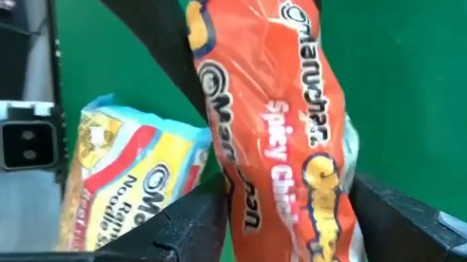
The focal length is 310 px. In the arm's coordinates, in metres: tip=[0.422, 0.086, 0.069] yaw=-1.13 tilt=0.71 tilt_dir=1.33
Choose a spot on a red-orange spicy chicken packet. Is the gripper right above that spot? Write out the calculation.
Red-orange spicy chicken packet: at (281, 125)
Where the gripper would land: (299, 192)
Offset right in the picture ≈ 0.012 m, after correcting for the viewing angle (in raw pixels, the point is left of the landing spot)
Offset up in the picture ≈ 0.020 m
Picture right, in the arm's axes = (cos(yaw), sin(yaw)) = (cos(-1.13), sin(-1.13)) = (0.427, -0.904)
Picture up, in the arm's axes = (-sin(yaw), cos(yaw)) = (0.904, 0.427)
Move = offset right × picture right + offset up × picture up = 0.012 × (0.427, -0.904) + 0.020 × (0.904, 0.427) = (0.023, -0.002) m
Target = tip + move = (0.422, 0.086) + (0.023, -0.002) = (0.445, 0.084) m
Distance to move = √(0.023² + (-0.002)²) = 0.023 m
Lined up (within 0.02 m)? 0.023 ≥ 0.02, so no
